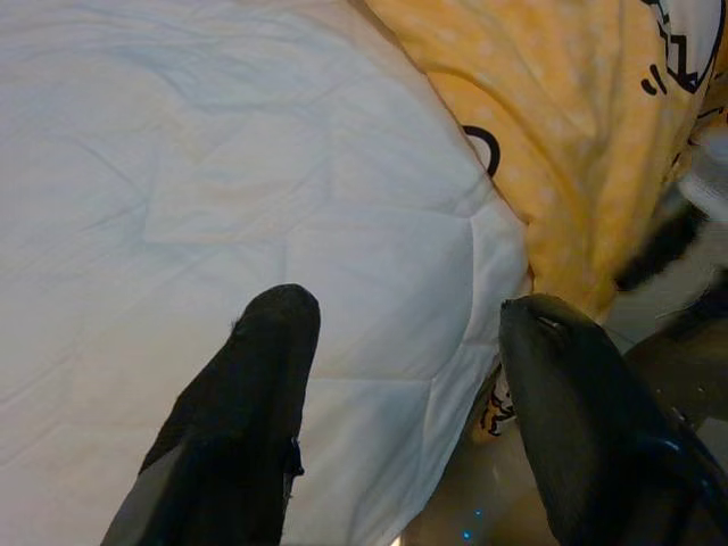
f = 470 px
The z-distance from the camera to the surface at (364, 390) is 10 inches.
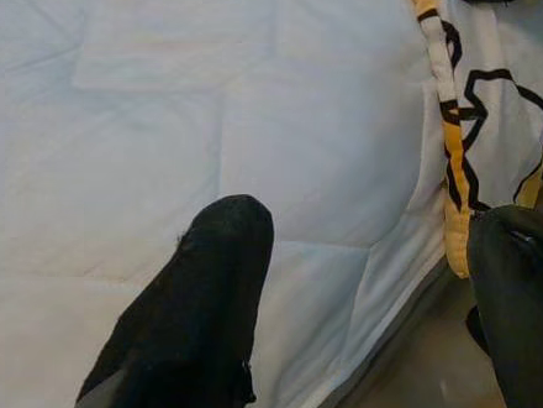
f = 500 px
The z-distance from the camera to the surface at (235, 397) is 3 inches.
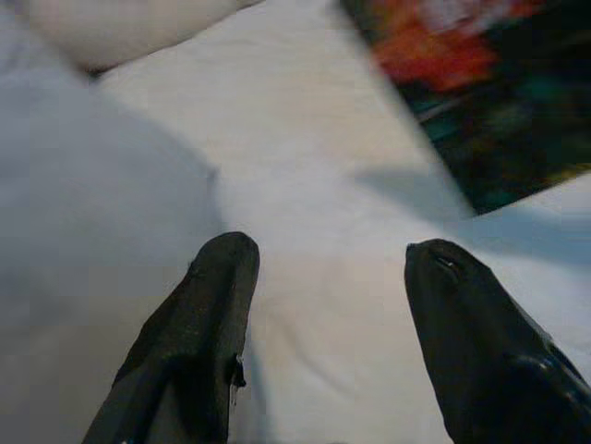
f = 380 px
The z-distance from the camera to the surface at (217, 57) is 34 inches.
